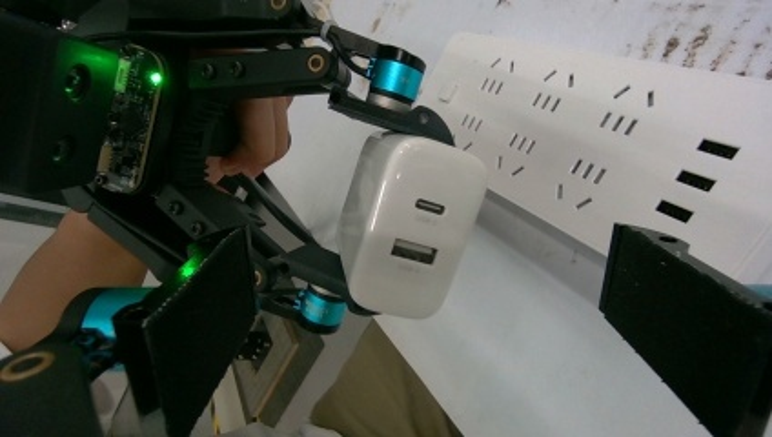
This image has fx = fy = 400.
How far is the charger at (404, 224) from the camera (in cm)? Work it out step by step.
Physical size ≈ 4.7 cm
Endpoints: (374, 310), (434, 140)
Size in pixels = √((434 − 374)² + (310 − 140)²) = 180 px
Distance = focal length × physical size ÷ size in pixels = 400 × 4.7 ÷ 180 = 10.4 cm
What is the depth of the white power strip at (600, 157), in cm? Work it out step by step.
Physical size ≈ 9.3 cm
Endpoints: (586, 245), (616, 58)
Size in pixels = √((616 − 586)² + (245 − 58)²) = 189 px
Distance = focal length × physical size ÷ size in pixels = 400 × 9.3 ÷ 189 = 19.7 cm
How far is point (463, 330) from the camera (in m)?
0.249
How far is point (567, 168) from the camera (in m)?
0.196
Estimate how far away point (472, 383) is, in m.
0.236
